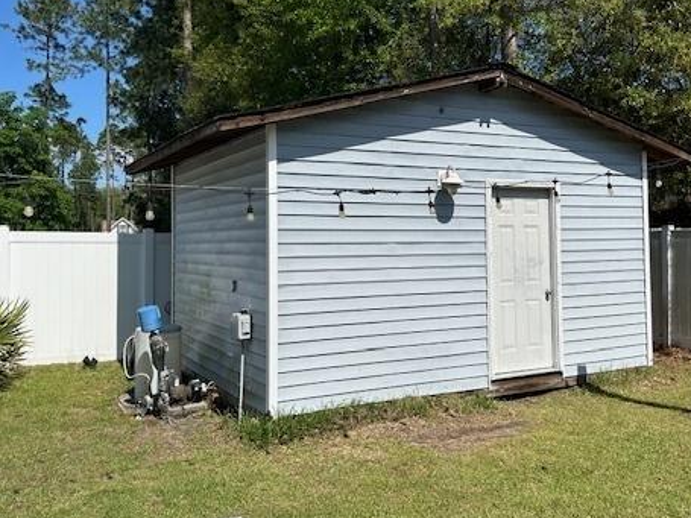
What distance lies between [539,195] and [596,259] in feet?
3.47

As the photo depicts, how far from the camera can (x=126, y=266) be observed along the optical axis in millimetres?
10288

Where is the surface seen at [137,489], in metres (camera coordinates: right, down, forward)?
(-1.42, 1.58, 4.88)

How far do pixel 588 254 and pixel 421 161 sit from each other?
2392 mm

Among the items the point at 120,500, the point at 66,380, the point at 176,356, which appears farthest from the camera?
the point at 66,380

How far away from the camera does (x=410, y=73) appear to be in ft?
48.9

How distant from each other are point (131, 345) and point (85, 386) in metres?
0.69

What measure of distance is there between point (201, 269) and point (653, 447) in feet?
16.6

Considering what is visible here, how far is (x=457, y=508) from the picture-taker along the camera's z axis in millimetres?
4394

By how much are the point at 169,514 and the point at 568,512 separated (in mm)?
2449

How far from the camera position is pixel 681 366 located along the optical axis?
8.69 meters

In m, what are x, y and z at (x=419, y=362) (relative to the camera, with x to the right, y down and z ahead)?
(0.73, 1.00, 6.80)

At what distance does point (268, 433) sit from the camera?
586 cm

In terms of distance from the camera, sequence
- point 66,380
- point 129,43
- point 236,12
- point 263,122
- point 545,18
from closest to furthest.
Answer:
point 263,122 → point 66,380 → point 545,18 → point 236,12 → point 129,43

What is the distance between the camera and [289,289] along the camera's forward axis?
6.15 meters

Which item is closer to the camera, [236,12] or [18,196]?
[236,12]

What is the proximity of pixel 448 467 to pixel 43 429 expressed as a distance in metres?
3.75

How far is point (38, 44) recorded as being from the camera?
37.7 meters

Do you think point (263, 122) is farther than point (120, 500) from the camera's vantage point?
Yes

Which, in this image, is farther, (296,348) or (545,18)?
(545,18)

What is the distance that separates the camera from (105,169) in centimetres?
4120

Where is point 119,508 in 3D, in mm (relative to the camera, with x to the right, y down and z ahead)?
(-1429, 1572, 4515)

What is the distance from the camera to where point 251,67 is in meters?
17.1
